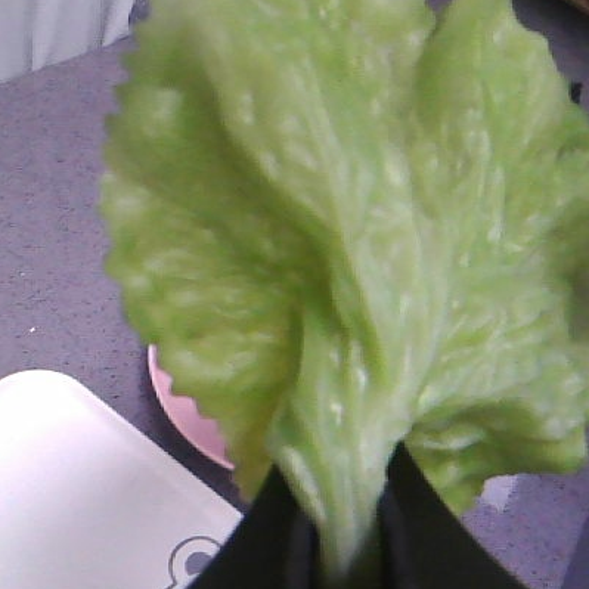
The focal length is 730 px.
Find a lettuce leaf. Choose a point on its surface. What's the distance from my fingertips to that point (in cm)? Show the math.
Where the fingertips would meet: pixel (337, 489), depth ≈ 12.0 cm
Lettuce leaf: pixel (355, 205), depth ≈ 10.1 cm
Forward = object depth − fingertip depth = 10.1 − 12.0 = -1.9 cm
Right of the fingertips ≈ 0.2 cm
Down from the fingertips ≈ -4.4 cm
Straight-line distance = √(forward² + right² + down²) = √((-1.9)² + 0.2² + (-4.4)²) = 4.8 cm
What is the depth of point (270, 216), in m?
0.106
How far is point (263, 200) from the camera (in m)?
0.105
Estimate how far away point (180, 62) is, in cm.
10.3
